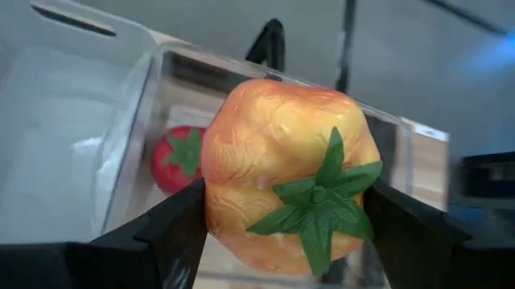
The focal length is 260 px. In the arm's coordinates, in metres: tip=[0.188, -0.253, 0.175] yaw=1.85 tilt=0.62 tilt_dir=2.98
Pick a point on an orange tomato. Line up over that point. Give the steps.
Orange tomato: pixel (290, 173)
Spot straight below the gripper: (285, 190)
Gap right in the image: about -0.009 m
Gap up in the image: about 0.005 m
Image right, in the arm's axes = (cos(yaw), sin(yaw)) = (cos(1.85), sin(1.85)) = (-0.276, 0.961)
Image up, in the arm's axes = (-sin(yaw), cos(yaw)) = (-0.961, -0.276)
Move = gap right * image right + gap up * image up = -0.009 * (-0.276, 0.961) + 0.005 * (-0.961, -0.276) = (-0.002, -0.010) m
New position = tip + move = (0.188, -0.253) + (-0.002, -0.010) = (0.186, -0.263) m
Length of the move = sqrt((-0.002)^2 + (-0.010)^2) = 0.010 m
Lined up before moving (within 0.02 m)? 0.010 < 0.02, so yes
